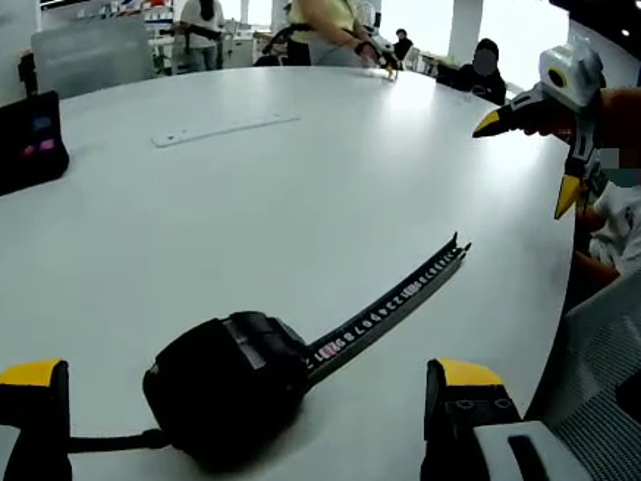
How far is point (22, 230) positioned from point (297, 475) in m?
0.392

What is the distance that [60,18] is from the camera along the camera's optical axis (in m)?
3.300

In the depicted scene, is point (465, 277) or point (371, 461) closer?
point (371, 461)

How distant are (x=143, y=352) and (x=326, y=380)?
0.452 feet

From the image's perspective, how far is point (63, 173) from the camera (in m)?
0.350

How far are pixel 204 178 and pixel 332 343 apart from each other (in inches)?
11.33

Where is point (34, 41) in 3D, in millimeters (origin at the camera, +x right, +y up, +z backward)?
(-939, 693, -544)

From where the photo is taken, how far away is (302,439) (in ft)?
0.573

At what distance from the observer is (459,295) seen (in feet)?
0.969

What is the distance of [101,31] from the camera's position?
730mm

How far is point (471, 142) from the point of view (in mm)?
739

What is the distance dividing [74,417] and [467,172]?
0.673 m

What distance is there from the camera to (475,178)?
0.545 meters

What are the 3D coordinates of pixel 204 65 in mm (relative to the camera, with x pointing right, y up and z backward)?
(-1032, 1665, -2444)

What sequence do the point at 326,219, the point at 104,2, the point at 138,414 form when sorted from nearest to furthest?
the point at 138,414 < the point at 326,219 < the point at 104,2

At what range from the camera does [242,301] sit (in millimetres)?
252

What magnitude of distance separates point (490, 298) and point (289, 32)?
1592 millimetres

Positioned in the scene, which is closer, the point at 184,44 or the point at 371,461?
the point at 371,461

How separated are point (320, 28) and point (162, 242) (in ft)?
4.758

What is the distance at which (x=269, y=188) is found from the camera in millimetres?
395

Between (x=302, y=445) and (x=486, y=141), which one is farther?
(x=486, y=141)

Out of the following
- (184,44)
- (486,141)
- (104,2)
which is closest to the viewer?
(486,141)

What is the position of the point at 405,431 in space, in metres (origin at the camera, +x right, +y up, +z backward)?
(0.067, -0.135, -0.186)
